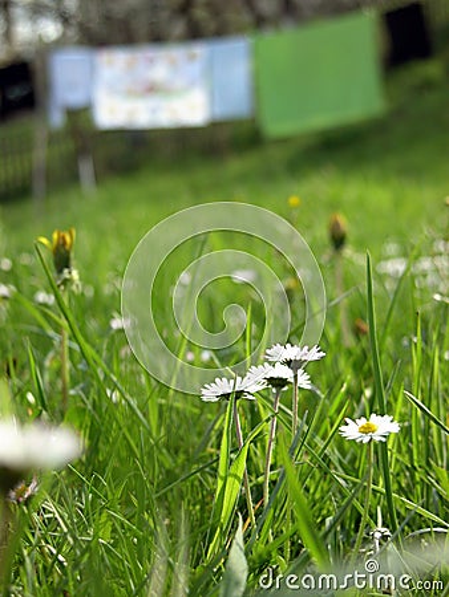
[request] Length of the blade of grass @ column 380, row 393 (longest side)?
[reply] Roughly 102 millimeters.
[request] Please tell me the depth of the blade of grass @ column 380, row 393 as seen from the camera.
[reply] Roughly 523 millimeters.
